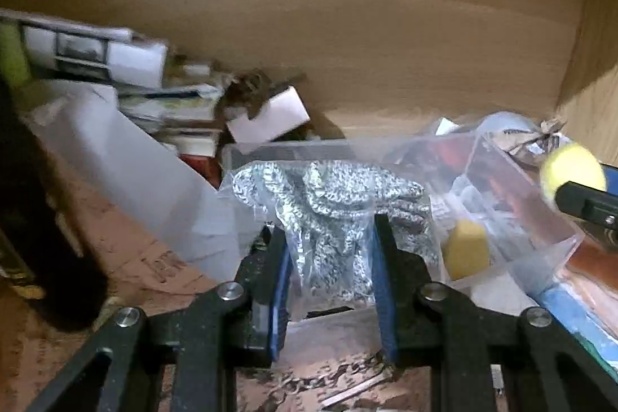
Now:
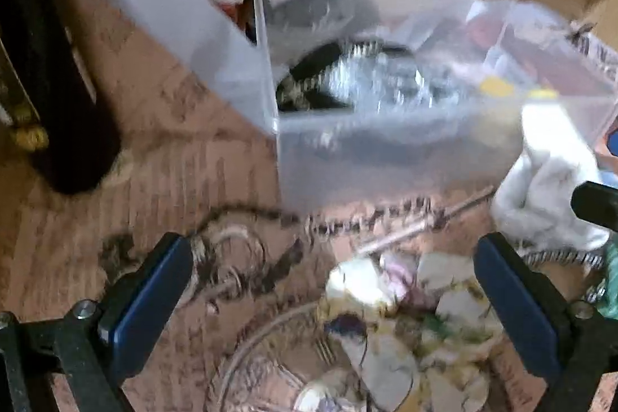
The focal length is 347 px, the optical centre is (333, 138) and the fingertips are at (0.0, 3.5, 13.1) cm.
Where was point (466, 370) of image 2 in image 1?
out of view
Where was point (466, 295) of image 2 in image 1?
out of view
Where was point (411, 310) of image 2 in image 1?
out of view
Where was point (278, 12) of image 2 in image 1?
[248, 159]
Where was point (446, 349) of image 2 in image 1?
out of view
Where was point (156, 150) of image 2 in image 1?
[141, 301]
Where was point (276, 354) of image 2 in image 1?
out of view
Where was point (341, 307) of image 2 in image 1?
out of view
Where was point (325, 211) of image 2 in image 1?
[295, 371]
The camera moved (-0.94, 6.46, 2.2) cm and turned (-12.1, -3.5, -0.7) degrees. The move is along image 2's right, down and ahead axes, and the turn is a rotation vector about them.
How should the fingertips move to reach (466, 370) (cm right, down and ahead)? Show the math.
In image 1: out of view, so can't triangulate
Depth by eye ≈ 11.1 cm
Right of the camera ≈ 5.4 cm
Down from the camera ≈ 9.5 cm
Offset = (right, down, depth) − fingertips = (5.4, 9.5, 11.1) − (0.0, 3.5, 13.1) = (5.4, 6.0, -2.0) cm
If I closed now, would that point be between the fingertips? no
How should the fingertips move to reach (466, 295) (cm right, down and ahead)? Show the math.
In image 1: out of view, so can't triangulate
Depth by eye ≈ 13.8 cm
Right of the camera ≈ 6.1 cm
Down from the camera ≈ 7.2 cm
Offset = (right, down, depth) − fingertips = (6.1, 7.2, 13.8) − (0.0, 3.5, 13.1) = (6.1, 3.7, 0.7) cm
If I closed now, would that point be between the fingertips? no
